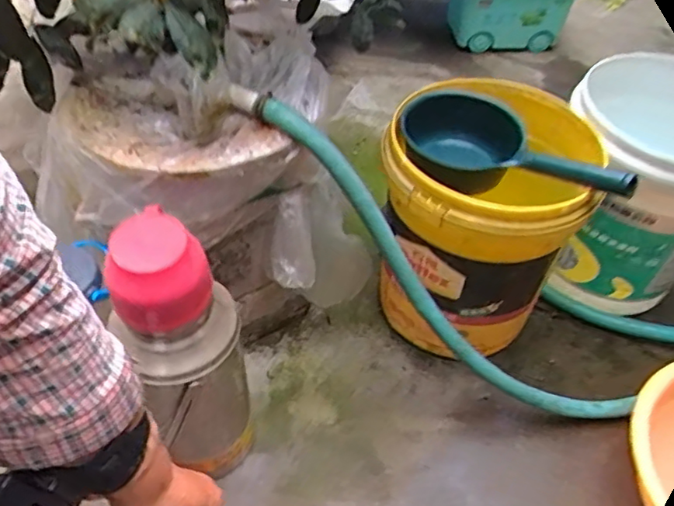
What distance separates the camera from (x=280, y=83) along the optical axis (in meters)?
0.76

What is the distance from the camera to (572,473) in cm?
92.0

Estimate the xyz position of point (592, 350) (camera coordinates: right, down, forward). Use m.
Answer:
(0.471, 0.179, 1.077)

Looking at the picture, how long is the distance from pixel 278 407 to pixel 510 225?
19.19 inches

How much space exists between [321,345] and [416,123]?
0.43 metres

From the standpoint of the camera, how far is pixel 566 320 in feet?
3.65

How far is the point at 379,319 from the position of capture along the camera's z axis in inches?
44.07

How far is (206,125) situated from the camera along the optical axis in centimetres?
70.8

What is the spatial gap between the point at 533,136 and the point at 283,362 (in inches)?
22.74

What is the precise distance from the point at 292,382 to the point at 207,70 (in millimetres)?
569

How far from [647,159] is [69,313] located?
824 mm

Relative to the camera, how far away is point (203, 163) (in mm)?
694

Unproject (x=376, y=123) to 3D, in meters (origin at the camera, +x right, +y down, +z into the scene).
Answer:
(0.108, -0.349, 1.581)

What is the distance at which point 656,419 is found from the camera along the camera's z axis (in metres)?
0.93

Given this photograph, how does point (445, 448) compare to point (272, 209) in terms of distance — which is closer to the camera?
point (272, 209)

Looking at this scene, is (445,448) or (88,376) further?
(445,448)

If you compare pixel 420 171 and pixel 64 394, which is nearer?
pixel 64 394

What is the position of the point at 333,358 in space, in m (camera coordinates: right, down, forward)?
(-0.006, 0.188, 1.049)

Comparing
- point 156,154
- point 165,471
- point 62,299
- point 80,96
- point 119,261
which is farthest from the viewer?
point 80,96

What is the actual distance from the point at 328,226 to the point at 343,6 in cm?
94.6

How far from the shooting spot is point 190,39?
0.60 m

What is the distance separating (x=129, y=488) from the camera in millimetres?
412

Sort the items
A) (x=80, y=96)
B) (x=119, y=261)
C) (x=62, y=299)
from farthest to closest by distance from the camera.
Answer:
(x=80, y=96) > (x=119, y=261) > (x=62, y=299)
